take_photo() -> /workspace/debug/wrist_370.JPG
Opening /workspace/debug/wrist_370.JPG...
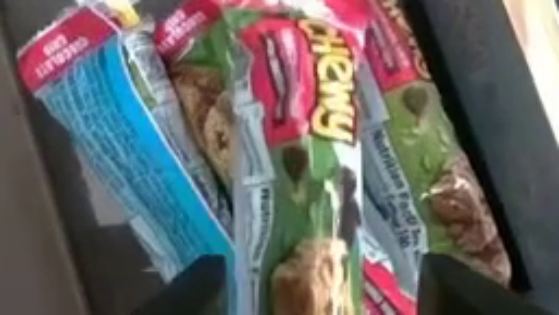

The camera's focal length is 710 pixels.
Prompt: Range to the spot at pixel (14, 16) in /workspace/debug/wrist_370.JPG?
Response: 22.1 centimetres.

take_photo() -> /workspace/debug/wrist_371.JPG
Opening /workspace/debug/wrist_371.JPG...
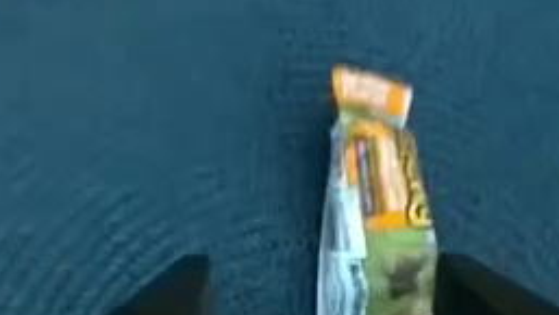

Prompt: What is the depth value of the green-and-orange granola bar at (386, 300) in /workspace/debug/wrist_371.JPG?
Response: 19.2 centimetres.

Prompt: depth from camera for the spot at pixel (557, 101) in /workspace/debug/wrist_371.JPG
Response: 24.2 centimetres.

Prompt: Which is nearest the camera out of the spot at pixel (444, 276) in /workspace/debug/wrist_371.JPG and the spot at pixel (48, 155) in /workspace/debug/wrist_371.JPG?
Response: The spot at pixel (444, 276) in /workspace/debug/wrist_371.JPG.

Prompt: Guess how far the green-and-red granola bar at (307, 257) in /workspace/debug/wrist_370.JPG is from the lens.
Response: 15.6 centimetres.

